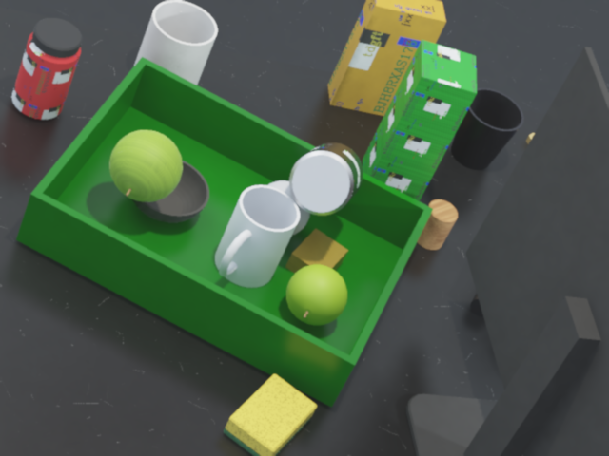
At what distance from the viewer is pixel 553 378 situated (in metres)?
1.816

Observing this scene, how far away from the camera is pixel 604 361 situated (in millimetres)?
1772

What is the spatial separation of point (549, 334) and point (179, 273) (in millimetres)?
408

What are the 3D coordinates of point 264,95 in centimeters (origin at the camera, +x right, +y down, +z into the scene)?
(-5.3, -17.3, 232.2)

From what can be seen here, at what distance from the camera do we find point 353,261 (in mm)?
2155

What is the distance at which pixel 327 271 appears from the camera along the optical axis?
2027mm

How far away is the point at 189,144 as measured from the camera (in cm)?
220.4

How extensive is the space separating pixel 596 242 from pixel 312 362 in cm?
34.5

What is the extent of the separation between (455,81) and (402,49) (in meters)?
0.187

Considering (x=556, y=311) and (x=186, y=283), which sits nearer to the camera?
(x=556, y=311)

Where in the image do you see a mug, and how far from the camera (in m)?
(256, 236), 2.009 m

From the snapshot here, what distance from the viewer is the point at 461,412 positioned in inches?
79.95

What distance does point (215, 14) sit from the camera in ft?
12.829

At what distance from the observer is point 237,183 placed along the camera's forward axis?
7.162 feet

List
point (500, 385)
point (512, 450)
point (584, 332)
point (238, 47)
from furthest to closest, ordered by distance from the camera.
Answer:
point (238, 47) → point (500, 385) → point (512, 450) → point (584, 332)

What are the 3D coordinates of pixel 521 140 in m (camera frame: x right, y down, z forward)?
(0.297, -0.120, 2.439)

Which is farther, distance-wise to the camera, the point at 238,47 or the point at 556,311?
the point at 238,47

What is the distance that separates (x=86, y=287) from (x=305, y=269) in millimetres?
249
